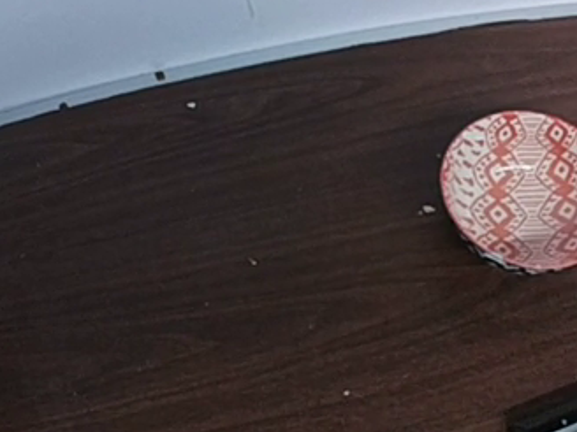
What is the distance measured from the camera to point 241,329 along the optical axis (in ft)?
1.25

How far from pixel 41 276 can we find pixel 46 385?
86mm

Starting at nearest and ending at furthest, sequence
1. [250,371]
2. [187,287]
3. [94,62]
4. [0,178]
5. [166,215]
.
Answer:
[250,371] → [187,287] → [166,215] → [0,178] → [94,62]

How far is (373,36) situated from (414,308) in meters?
0.26

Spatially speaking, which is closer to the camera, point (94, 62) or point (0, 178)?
point (0, 178)

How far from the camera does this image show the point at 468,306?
369mm

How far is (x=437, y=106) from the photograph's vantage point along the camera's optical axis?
458 millimetres

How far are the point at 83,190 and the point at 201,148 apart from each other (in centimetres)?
10.2

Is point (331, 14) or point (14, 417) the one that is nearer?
point (14, 417)

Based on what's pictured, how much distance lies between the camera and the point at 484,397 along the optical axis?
1.104 feet

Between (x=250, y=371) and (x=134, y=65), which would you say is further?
(x=134, y=65)

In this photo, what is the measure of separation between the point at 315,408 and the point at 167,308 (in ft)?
0.40

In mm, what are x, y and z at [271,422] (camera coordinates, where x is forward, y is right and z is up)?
(348, -12, -126)

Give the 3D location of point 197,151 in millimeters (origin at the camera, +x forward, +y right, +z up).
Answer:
(462, -72, 50)

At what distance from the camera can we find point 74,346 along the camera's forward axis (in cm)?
39.0

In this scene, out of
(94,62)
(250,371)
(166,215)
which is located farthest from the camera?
(94,62)

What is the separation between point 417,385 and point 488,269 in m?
0.09

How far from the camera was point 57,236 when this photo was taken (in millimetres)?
439

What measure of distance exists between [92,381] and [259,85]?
27.2 centimetres

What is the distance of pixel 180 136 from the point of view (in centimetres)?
47.4

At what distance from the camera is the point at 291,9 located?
1.635ft

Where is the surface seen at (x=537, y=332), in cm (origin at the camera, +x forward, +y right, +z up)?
(35.2, 15.8, -7.6)

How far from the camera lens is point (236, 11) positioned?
49.2 centimetres
